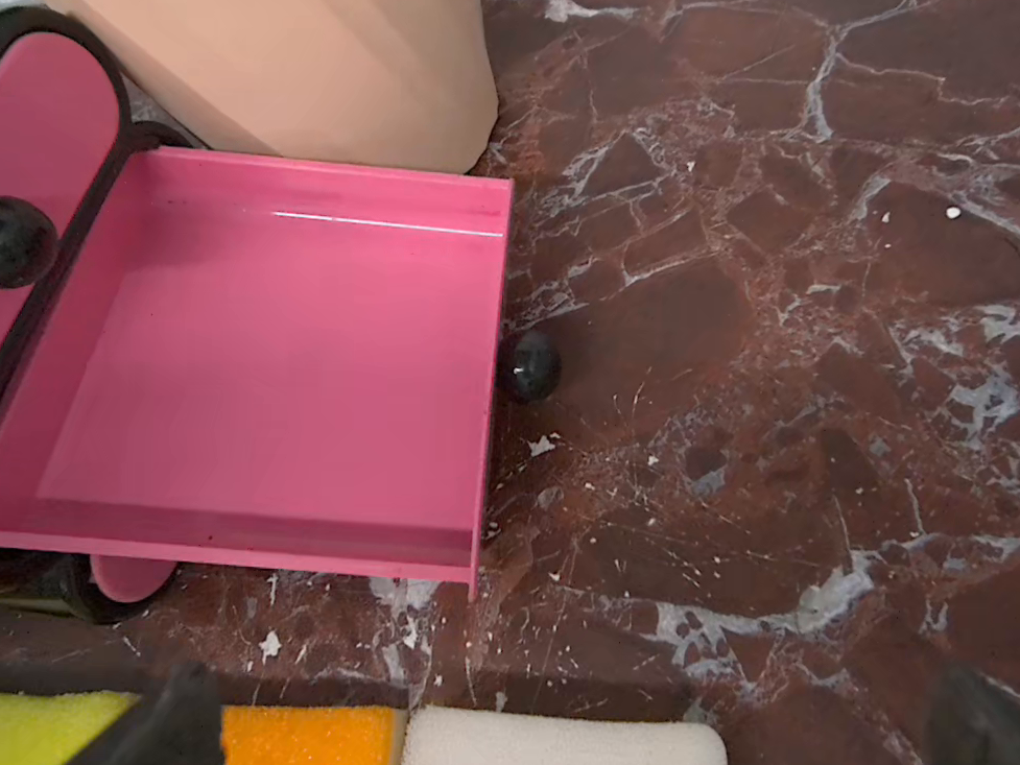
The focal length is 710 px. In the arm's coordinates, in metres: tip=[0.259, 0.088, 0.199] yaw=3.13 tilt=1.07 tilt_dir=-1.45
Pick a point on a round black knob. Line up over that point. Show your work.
Round black knob: pixel (0, 242)
Where the gripper would land: (695, 759)
Offset right in the image ≈ -0.204 m
Offset up in the image ≈ 0.133 m
Image right, in the arm's axes = (cos(yaw), sin(yaw)) = (cos(3.13), sin(3.13)) = (-1.000, 0.012)
Image up, in the arm's axes = (-sin(yaw), cos(yaw)) = (-0.012, -1.000)
Move = offset right × image right + offset up × image up = -0.204 × (-1.000, 0.012) + 0.133 × (-0.012, -1.000) = (0.202, -0.135) m
Target = tip + move = (0.259, 0.088) + (0.202, -0.135) = (0.461, -0.047) m
Distance to move = √(0.202² + (-0.135)²) = 0.243 m
Lined up before moving (within 0.02 m)? 0.243 ≥ 0.02, so no
